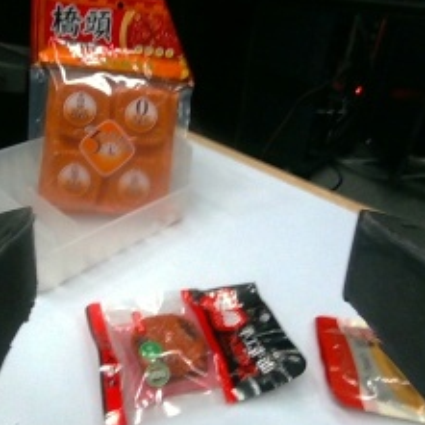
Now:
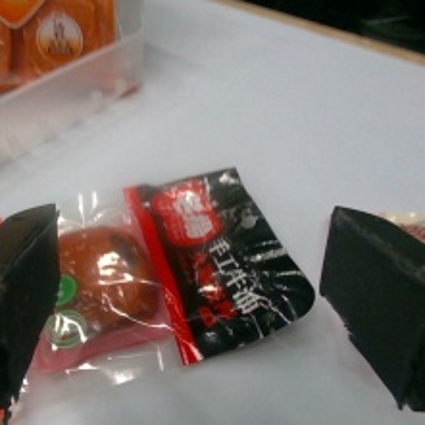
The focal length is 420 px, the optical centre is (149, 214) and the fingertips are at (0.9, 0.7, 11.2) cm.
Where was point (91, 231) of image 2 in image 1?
[164, 317]
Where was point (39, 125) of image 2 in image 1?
[116, 242]
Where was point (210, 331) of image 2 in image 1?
[243, 383]
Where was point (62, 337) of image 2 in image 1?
[153, 379]
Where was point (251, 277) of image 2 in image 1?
[267, 351]
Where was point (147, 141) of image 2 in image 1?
[190, 259]
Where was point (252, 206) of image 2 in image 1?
[266, 308]
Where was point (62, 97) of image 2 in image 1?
[134, 225]
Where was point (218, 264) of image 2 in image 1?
[245, 343]
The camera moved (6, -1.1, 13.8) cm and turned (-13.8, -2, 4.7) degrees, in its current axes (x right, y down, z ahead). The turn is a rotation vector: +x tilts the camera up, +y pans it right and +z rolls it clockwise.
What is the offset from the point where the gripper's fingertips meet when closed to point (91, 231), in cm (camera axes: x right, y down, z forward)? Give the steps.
Same point in image 1: (164, 317)
Lens distortion: small
Corrected for the turn = (164, 317) rotated by (13.8, 2, -4.7) degrees = (182, 212)
Shift in x = 182 - 91 = 91 px
Pixels from centre = 182 - 149 = 33 px
Depth = (focal length · move right - pixels from centre · move ahead) / shift = (420 · 6 - 33 · 13.8) / 91 = (2520 - 455.4) / 91 = 2064.6 / 91 = 22.7 cm
Right of the camera = (x - centre x) · depth / focal length = (91 - 149) · 22.7 / 420 = -3.1 cm
Down from the camera = (y - centre y) · depth / focal length = (231 - 214) · 22.7 / 420 = 0.9 cm
Offset = (right, down, depth) - fingertips = (-3.1, 0.9, 22.7) - (0.9, 0.7, 11.2) = (-4.0, 0.2, 11.5) cm
Between the fingers? no
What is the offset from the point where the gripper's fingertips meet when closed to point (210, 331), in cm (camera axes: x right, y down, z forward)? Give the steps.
Same point in image 1: (243, 383)
Lens distortion: small
Corrected for the turn = (243, 383) rotated by (13.8, 2, -4.7) degrees = (261, 267)
Shift in y = 267 - 331 = -64 px
Pixels from centre = 267 - 214 = 53 px
Depth = (focal length · move down - pixels from centre · move ahead) / shift = (420 · (-1.1) - 53 · 13.8) / (-64) = (-462 - 731.4) / (-64) = -1193.4 / (-64) = 18.6 cm
Right of the camera = (x - centre x) · depth / focal length = (210 - 149) · 18.6 / 420 = 2.7 cm
Down from the camera = (y - centre y) · depth / focal length = (331 - 214) · 18.6 / 420 = 5.2 cm
Offset = (right, down, depth) - fingertips = (2.7, 5.2, 18.6) - (0.9, 0.7, 11.2) = (1.8, 4.5, 7.4) cm
Between the fingers? no
